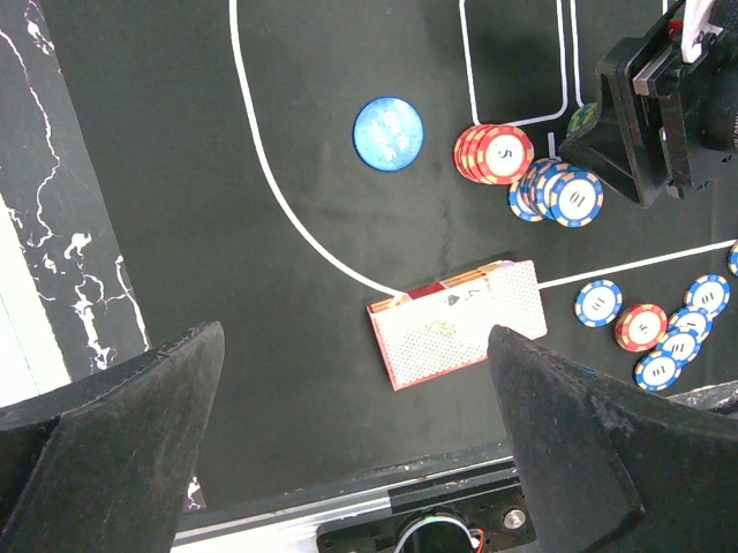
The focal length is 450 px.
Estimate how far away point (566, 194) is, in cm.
31.8
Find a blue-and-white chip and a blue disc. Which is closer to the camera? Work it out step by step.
Blue-and-white chip: pixel (597, 302), depth ≈ 36.5 cm
Blue disc: pixel (388, 127), depth ≈ 30.9 cm
Compare the depths: 30.9 < 36.5
Closer to the camera: blue disc
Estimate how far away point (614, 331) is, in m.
0.377
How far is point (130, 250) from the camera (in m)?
0.312
